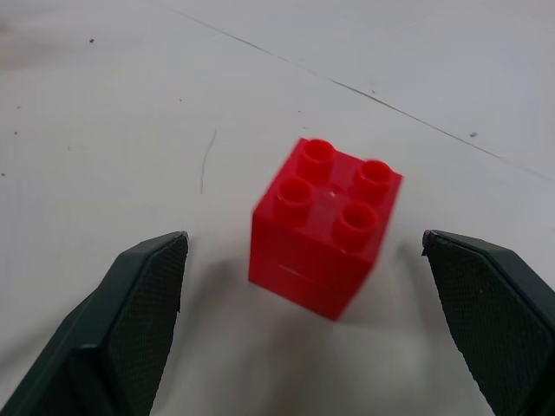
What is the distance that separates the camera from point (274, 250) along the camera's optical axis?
87 millimetres

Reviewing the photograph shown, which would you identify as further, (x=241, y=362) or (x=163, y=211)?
(x=163, y=211)

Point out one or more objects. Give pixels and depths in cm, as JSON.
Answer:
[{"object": "red cube", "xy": [325, 225], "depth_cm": 7.9}]

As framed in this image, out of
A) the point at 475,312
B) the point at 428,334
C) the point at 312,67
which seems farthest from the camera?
the point at 312,67

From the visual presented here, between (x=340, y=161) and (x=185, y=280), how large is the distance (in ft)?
0.188

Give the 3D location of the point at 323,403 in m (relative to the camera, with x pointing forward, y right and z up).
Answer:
(0.086, 0.012, -0.049)

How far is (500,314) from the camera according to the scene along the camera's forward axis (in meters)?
0.067

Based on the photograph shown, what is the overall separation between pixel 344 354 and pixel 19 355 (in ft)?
0.280

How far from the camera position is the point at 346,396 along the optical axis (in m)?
0.087

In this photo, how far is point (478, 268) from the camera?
75 millimetres

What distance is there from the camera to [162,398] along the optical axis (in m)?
0.083

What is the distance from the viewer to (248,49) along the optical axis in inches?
7.47

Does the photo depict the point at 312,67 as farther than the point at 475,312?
Yes

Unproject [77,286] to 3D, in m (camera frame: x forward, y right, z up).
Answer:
(0.099, -0.058, -0.023)

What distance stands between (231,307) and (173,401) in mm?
28

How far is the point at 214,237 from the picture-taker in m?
0.113

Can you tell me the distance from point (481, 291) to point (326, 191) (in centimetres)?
4.1

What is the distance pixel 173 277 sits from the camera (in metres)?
0.084
